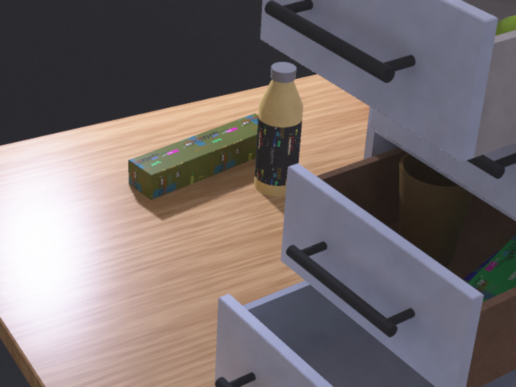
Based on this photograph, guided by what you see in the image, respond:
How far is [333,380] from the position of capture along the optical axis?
3.657 feet

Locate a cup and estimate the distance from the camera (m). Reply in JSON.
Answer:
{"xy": [430, 210], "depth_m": 1.033}

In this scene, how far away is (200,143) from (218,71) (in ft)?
7.121

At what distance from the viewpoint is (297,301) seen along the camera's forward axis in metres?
1.108

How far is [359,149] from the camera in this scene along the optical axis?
1536mm

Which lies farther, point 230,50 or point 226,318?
point 230,50

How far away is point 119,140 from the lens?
1.522 m

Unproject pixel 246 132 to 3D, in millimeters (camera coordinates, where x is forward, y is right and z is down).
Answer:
(1484, -15, -79)

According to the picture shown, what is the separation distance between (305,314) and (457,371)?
0.244 metres

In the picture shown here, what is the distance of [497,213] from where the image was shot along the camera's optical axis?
116.9 cm

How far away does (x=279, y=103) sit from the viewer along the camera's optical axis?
1362mm

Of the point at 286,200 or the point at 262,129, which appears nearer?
the point at 286,200

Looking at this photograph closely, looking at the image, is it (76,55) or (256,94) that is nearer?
(256,94)

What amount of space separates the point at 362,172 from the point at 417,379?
216 mm

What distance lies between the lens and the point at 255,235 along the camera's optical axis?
4.418ft

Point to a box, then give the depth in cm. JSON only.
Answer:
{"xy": [194, 158], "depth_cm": 142.1}

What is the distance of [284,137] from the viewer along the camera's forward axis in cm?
138.0

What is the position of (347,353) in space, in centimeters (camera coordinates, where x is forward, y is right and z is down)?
(115.1, 9.0, 16.1)

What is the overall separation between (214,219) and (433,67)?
0.631 metres
